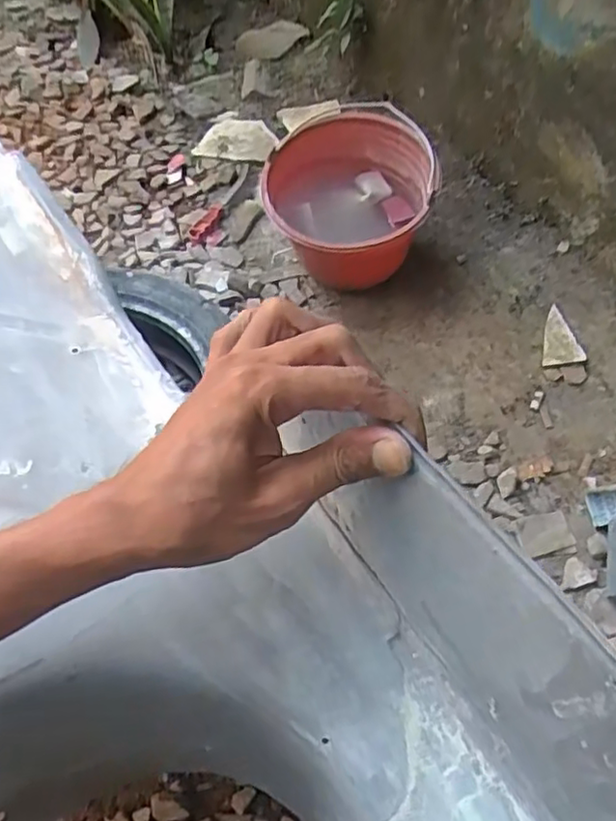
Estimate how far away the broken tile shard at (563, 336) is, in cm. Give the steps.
Opposite edges: (554, 303), (554, 367)
Physical size ≈ 9.2 cm
Size in the image = 367 − 303 = 64 px
Focal length ≈ 650 px
Distance from the camera = focal length × physical size / size in the image = 650 × 9.2 / 64 = 93.4 cm
